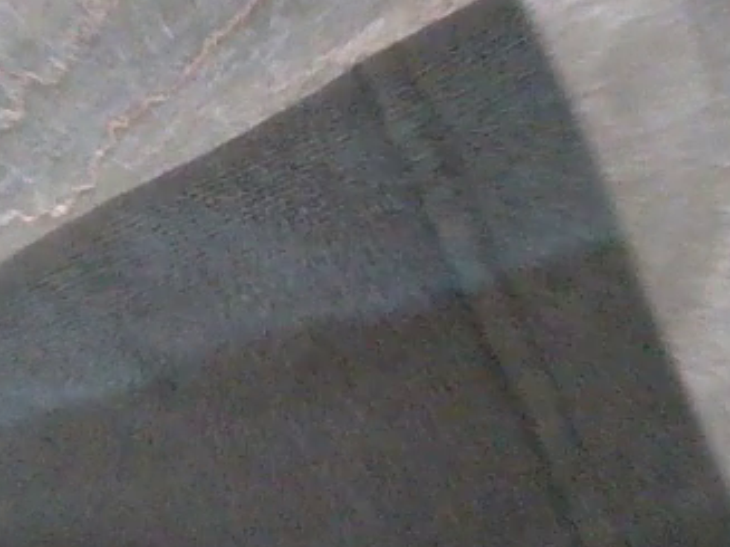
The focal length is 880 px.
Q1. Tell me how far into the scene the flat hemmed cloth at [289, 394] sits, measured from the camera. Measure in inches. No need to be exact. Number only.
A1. 5

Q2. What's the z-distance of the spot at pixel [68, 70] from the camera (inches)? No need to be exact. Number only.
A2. 5

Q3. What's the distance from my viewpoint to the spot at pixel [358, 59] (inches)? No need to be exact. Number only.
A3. 5

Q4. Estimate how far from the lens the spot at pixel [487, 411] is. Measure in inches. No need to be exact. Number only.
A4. 5

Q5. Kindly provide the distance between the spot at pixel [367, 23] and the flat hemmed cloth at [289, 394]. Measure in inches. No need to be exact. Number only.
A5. 2

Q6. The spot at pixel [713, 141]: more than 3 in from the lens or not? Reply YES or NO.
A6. YES.

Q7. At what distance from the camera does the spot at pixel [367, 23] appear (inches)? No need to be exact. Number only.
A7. 5

